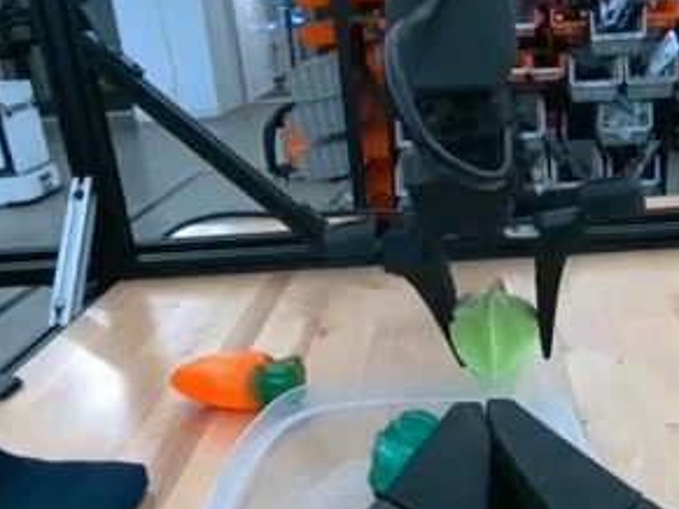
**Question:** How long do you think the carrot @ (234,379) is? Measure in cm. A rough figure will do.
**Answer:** 9

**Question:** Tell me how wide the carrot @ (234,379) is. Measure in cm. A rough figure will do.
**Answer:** 4

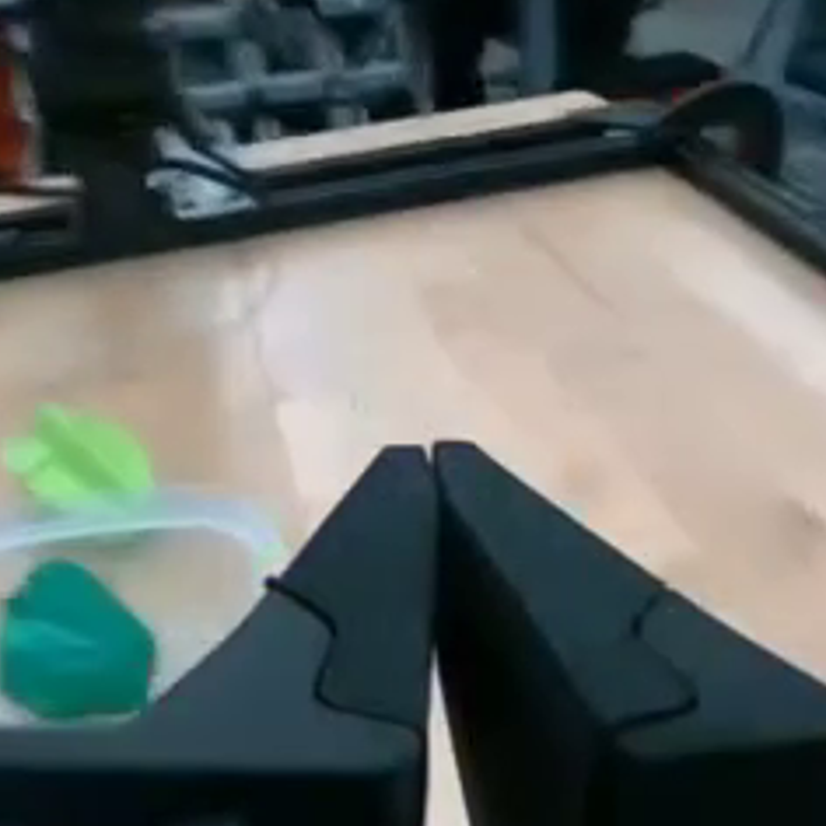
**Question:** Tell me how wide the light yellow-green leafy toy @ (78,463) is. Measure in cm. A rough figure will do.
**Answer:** 6

